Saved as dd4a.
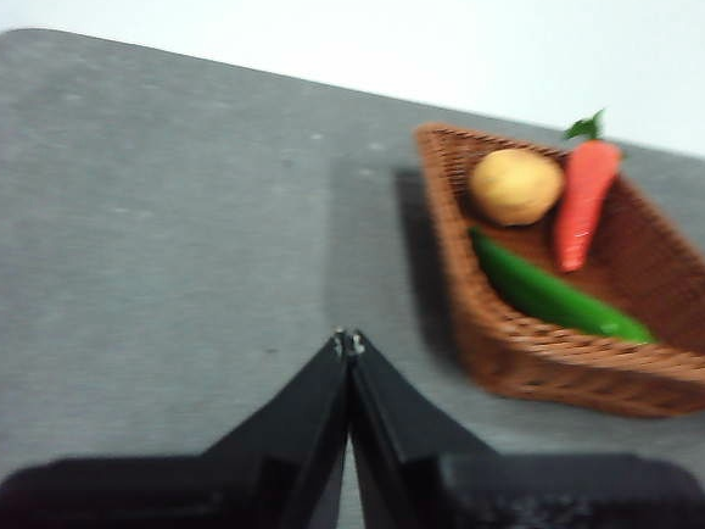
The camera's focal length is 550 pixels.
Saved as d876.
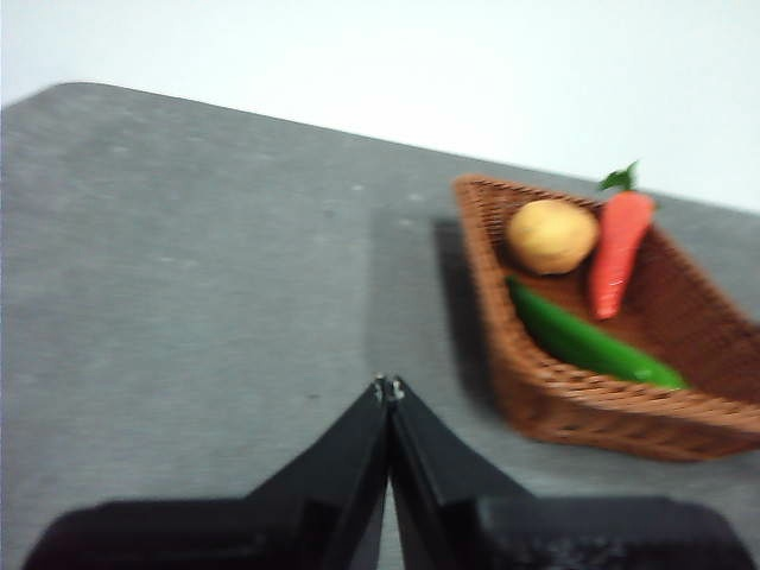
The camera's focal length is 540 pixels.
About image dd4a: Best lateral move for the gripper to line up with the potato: right.
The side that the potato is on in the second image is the right.
